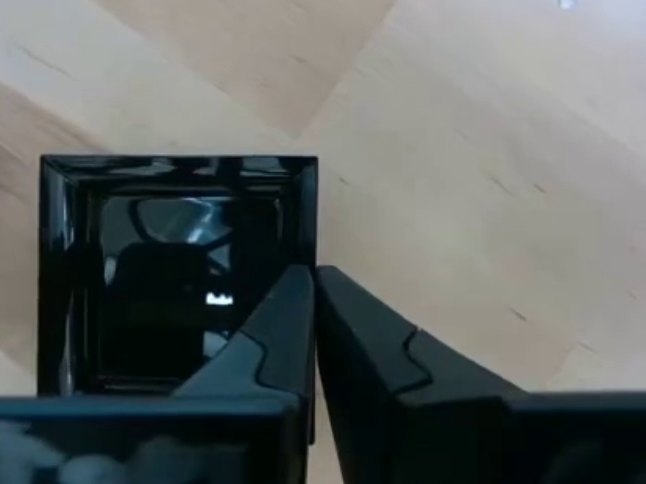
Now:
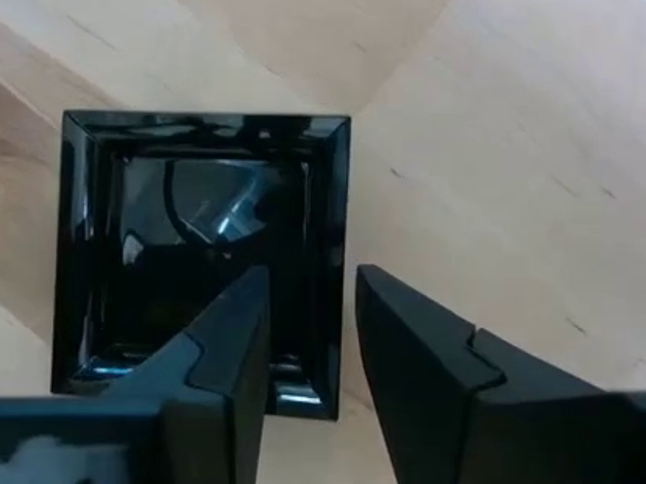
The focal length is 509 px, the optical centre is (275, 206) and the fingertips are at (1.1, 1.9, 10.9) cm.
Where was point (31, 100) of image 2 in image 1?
out of view
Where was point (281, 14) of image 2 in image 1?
[228, 36]
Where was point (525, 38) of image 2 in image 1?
[456, 48]
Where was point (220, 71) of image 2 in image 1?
[173, 93]
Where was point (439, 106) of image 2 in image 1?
[380, 117]
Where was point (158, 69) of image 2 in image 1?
[113, 94]
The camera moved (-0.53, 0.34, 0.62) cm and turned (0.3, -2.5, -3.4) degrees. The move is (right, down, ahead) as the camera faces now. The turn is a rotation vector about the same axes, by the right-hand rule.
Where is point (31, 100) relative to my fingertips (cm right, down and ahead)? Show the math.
Match in image 1: out of view, so can't triangulate
Estimated depth ~ 12.9 cm
Right of the camera = (x - centre x) * depth / focal length = (31 - 275) * 12.9 / 509 = -6.2 cm
Down from the camera = (y - centre y) * depth / focal length = (100 - 206) * 12.9 / 509 = -2.7 cm
From the fingertips = (right, down, depth) - fingertips = (-6.2, -2.7, 12.9) - (1.1, 1.9, 10.9) = (-7.3, -4.6, 2.0) cm
Would closing now pinch that exact spot? no
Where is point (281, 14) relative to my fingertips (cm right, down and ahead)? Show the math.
Match in image 1: (228, 36)
Lens distortion: small
Without the rotation = (228, 36) rotated by (-0.3, 2.5, 3.4) degrees = (260, 38)
Shift in y = 38 - 14 = 24 px
Pixels from centre = 38 - 206 = -168 px
Depth = (focal length * move down - pixels from centre * move ahead) / shift = (509 * 0.34 - (-168) * 0.62) / 24 = (173.06 - (-104.16)) / 24 = 277.22 / 24 = 11.6 cm
Right of the camera = (x - centre x) * depth / focal length = (281 - 275) * 11.6 / 509 = 0.1 cm
Down from the camera = (y - centre y) * depth / focal length = (14 - 206) * 11.6 / 509 = -4.4 cm
From the fingertips = (right, down, depth) - fingertips = (0.1, -4.4, 11.6) - (1.1, 1.9, 10.9) = (-1.0, -6.3, 0.7) cm
Would closing now pinch that exact spot? no
